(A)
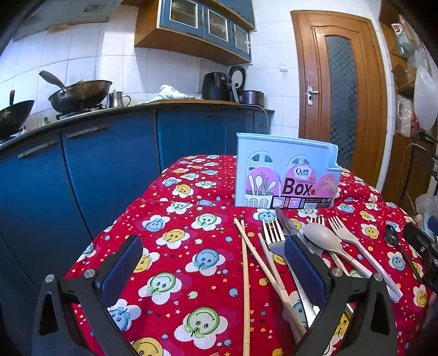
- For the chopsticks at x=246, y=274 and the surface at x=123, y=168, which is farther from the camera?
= surface at x=123, y=168
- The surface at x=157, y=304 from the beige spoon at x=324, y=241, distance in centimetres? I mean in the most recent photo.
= 18.7
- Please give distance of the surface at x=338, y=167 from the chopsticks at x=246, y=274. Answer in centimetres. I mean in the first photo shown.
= 25.0
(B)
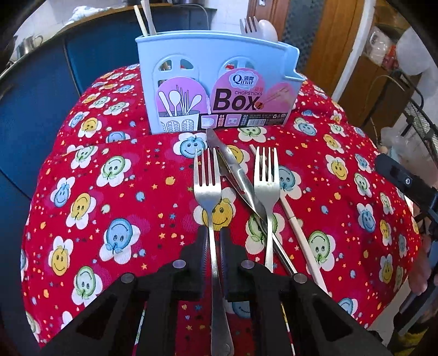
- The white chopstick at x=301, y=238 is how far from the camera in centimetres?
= 12.2
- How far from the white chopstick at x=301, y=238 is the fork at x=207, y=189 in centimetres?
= 8.9
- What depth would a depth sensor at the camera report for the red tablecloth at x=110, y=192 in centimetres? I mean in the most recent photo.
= 13.8
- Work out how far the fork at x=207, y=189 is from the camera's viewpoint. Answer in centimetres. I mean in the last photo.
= 14.3
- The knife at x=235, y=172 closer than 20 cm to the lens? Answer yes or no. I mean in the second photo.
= Yes.
